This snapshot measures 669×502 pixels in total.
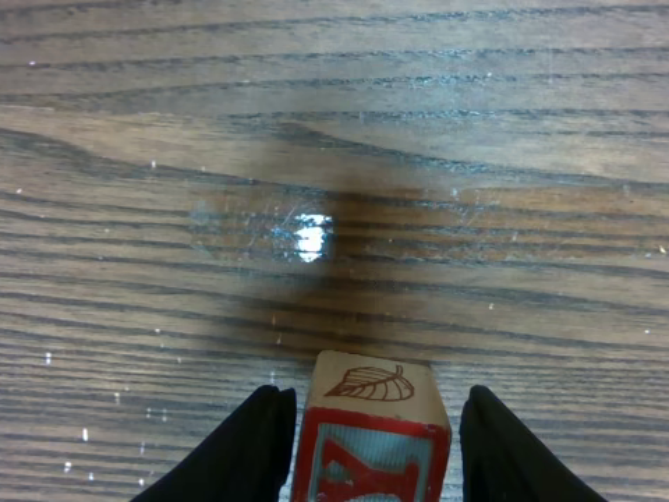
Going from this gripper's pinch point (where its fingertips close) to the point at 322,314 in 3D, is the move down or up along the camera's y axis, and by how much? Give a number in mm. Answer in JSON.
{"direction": "up", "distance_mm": 18}

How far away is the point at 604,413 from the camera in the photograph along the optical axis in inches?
4.51

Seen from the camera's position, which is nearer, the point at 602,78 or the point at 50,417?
the point at 602,78

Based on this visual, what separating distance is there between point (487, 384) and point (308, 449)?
5.4 cm

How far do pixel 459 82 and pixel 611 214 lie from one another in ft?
0.163

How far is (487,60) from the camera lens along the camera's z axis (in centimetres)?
10.6

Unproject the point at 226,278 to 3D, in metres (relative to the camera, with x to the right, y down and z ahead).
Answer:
(-0.027, 0.007, 0.117)

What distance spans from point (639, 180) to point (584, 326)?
3.9 centimetres

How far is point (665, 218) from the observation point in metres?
0.107

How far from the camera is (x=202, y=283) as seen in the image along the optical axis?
11.7 centimetres

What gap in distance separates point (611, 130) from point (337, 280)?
7.7 cm

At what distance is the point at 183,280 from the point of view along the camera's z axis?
0.386 ft

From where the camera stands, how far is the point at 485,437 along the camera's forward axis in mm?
72

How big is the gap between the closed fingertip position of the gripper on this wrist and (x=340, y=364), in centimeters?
1.6

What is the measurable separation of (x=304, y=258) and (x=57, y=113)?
0.229ft

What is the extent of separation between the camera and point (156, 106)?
11.2 centimetres

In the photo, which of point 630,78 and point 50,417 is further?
point 50,417

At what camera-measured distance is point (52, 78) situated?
0.113m

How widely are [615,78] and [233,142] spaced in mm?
94

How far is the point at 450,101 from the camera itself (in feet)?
0.353

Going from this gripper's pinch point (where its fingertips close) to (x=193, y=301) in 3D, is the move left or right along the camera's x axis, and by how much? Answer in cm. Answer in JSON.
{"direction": "left", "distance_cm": 4.1}

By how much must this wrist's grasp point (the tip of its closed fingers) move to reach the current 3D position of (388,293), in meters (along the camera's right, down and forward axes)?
(0.009, -0.023, 0.020)

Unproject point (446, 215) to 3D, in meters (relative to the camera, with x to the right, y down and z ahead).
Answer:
(0.028, -0.009, 0.111)

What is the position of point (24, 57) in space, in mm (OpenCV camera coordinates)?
(-75, -47, 113)
